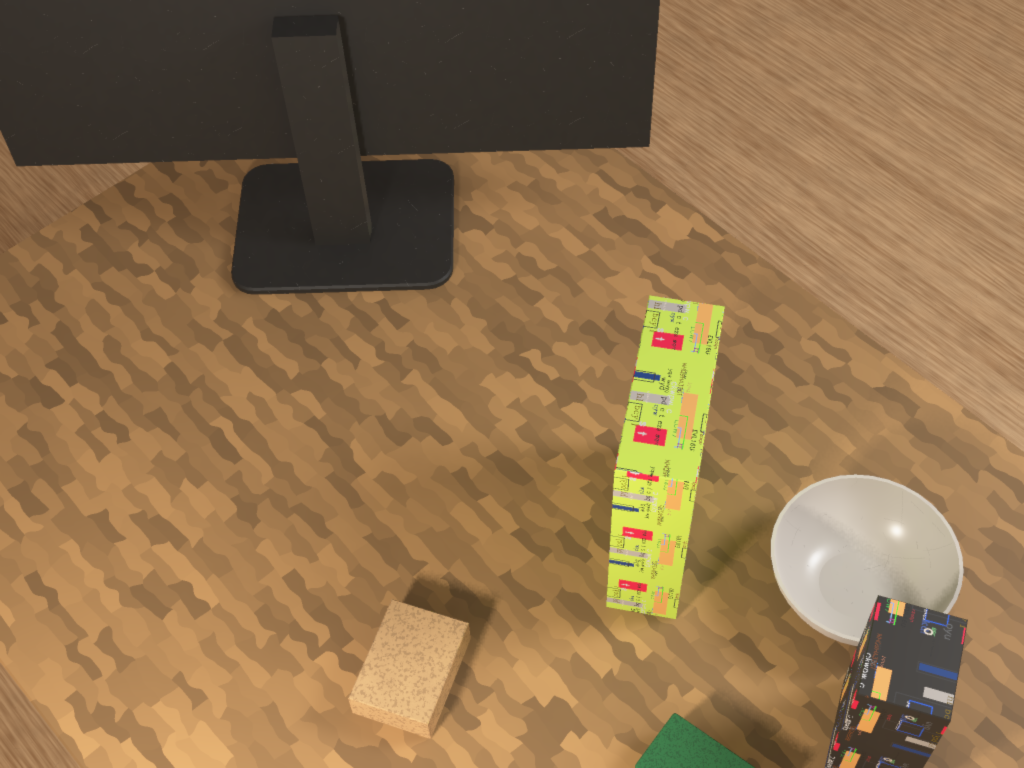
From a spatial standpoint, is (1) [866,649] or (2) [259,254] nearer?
(1) [866,649]

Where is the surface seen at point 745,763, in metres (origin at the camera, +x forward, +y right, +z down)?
(1.097, 0.178, 0.290)

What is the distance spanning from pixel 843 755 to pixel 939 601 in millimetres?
165

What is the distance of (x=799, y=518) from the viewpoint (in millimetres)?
1218

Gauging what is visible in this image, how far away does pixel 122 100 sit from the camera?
130.6cm

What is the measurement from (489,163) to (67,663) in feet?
2.157

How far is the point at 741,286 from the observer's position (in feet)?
4.605

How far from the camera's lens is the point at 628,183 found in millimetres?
1485

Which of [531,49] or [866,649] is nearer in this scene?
[866,649]

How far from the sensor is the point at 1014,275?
7.175 ft

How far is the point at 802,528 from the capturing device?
1222mm

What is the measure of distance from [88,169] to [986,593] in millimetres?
1681

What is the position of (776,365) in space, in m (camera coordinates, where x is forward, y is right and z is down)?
(1.348, 0.248, -0.017)

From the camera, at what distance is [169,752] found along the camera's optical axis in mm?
1148

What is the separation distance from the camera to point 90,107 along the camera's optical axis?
131.3 cm

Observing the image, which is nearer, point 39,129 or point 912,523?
point 912,523

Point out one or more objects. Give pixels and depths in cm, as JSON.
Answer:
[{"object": "bowl", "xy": [862, 553], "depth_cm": 122.8}]

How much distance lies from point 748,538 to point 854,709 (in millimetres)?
248
